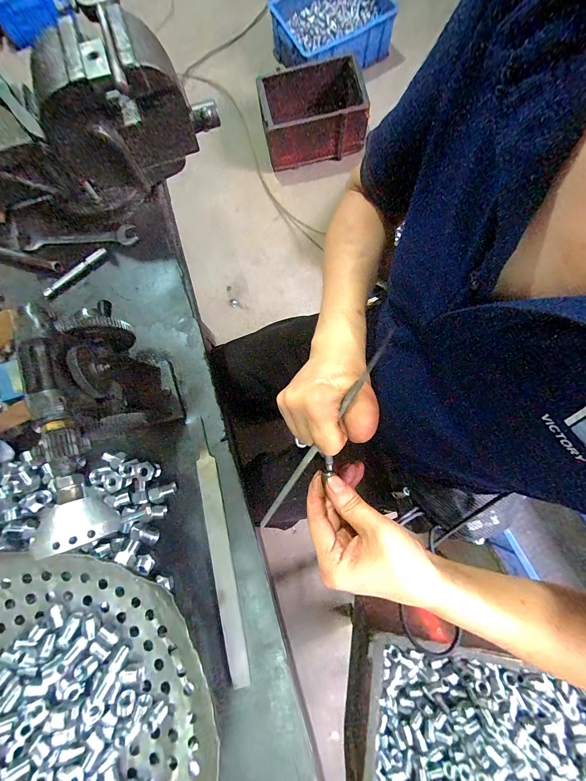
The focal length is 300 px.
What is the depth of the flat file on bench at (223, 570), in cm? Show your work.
Edge pixels: (199, 418), (242, 688)
Actual size across the view ≈ 32.7 cm
Size in the image = √((242 − 199)² + (688 − 418)²) = 273 px
Depth = focal length × actual size ÷ size in the image = 300 × 32.7 ÷ 273 = 35.9 cm
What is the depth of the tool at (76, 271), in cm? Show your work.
Edge pixels: (44, 298), (107, 250)
Actual size across the view ≈ 11.6 cm
Size in the image = √((107 − 44)² + (298 − 250)²) = 79 px
Depth = focal length × actual size ÷ size in the image = 300 × 11.6 ÷ 79 = 44.1 cm
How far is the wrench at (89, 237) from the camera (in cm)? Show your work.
Edge pixels: (21, 241), (137, 234)
Actual size across the view ≈ 17.4 cm
Size in the image = √((137 − 21)² + (241 − 234)²) = 116 px
Depth = focal length × actual size ÷ size in the image = 300 × 17.4 ÷ 116 = 45.0 cm
